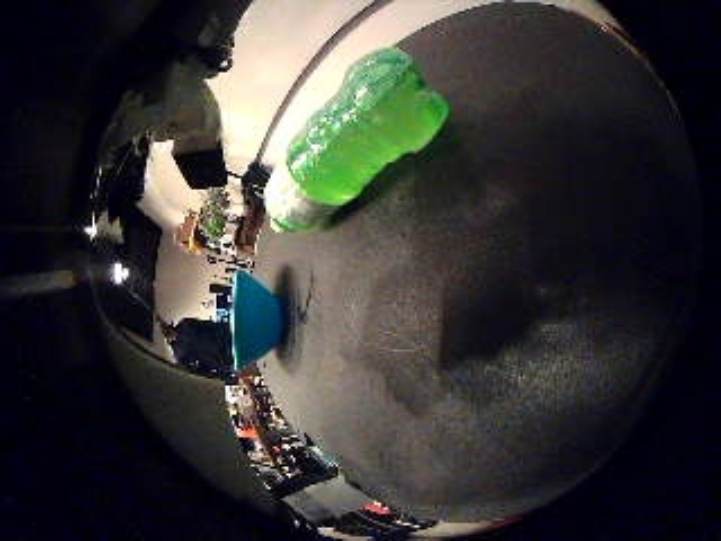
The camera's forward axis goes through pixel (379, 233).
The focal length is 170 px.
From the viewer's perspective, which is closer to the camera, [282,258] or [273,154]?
[282,258]

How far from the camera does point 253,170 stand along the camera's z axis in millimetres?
807

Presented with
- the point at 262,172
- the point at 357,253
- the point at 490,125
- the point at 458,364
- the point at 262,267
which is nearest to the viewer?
the point at 458,364

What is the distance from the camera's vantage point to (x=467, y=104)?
10.8cm

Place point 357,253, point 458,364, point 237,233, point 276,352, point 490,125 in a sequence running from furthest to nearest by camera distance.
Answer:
point 237,233 > point 276,352 > point 357,253 > point 490,125 > point 458,364

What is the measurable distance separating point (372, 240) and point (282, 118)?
2.655 ft

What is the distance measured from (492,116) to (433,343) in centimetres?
15.0

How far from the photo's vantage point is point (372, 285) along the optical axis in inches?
4.73

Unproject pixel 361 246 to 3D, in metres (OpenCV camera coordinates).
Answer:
(-0.026, 0.012, 0.140)

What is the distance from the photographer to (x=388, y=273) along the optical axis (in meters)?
0.11

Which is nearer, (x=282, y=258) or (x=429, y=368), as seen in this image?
(x=429, y=368)

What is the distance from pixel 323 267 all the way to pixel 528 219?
0.594 ft

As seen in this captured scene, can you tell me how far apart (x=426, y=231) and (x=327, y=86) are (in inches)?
26.94

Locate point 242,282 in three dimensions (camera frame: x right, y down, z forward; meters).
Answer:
(-0.212, 0.071, 0.182)

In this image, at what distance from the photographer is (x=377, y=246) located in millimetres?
128

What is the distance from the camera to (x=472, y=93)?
108mm

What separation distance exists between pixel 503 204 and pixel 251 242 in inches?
59.64

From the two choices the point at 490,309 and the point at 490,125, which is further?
the point at 490,125

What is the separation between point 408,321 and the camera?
9.3 cm

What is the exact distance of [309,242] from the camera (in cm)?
21.6

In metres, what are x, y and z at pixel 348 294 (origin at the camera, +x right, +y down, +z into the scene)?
(-0.037, 0.052, 0.135)

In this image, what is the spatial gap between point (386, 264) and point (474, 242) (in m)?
0.06

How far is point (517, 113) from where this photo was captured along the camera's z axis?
0.08 meters
